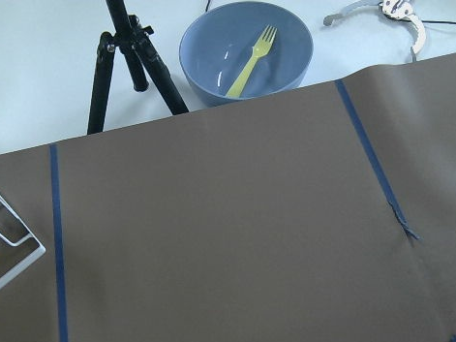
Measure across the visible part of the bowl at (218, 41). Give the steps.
True size: about 19.7 cm
Opposite edges: (180, 63), (311, 36)
Apparent size = sqrt((311 - 180)^2 + (63 - 36)^2) = 134 px
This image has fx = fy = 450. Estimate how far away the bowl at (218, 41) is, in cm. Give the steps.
Depth = focal length * true size / apparent size = 450 * 19.7 / 134 = 66.2 cm
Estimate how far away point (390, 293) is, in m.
0.48
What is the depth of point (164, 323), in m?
0.49
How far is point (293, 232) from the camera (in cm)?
52.6
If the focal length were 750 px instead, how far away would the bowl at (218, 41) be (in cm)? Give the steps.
Depth = focal length * true size / apparent size = 750 * 19.7 / 134 = 110.3 cm
